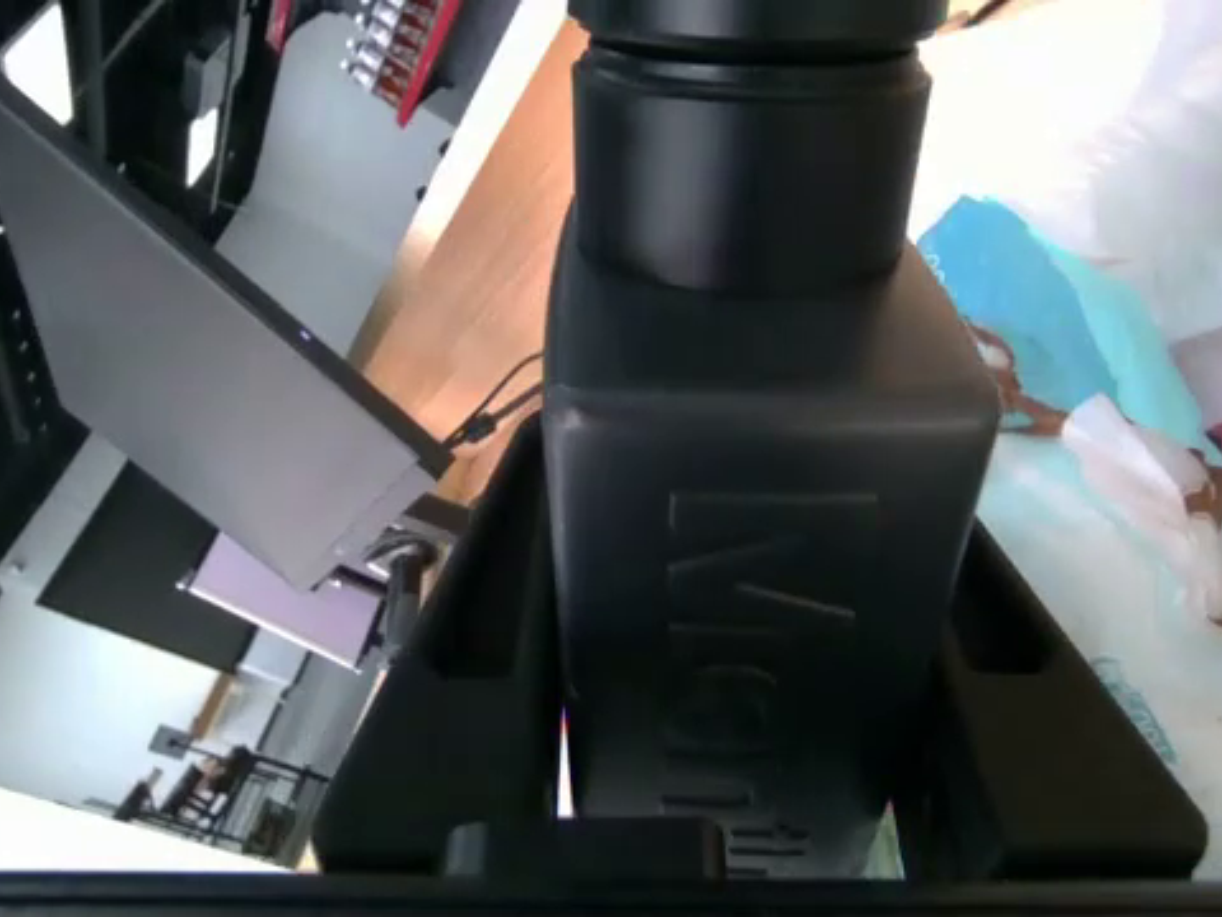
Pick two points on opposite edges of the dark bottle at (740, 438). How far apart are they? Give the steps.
Actual span ≈ 3.4 cm
Opposite edges: (546, 438), (991, 438)
Span in the image = 991 - 546 = 445 px
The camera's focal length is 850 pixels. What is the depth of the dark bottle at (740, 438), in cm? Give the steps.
Depth = focal length · actual span / span in the image = 850 · 3.4 / 445 = 6.5 cm
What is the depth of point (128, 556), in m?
2.780
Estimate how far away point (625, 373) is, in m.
0.063
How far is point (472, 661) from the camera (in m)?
0.082
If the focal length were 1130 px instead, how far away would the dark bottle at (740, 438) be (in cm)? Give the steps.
Depth = focal length · actual span / span in the image = 1130 · 3.4 / 445 = 8.6 cm
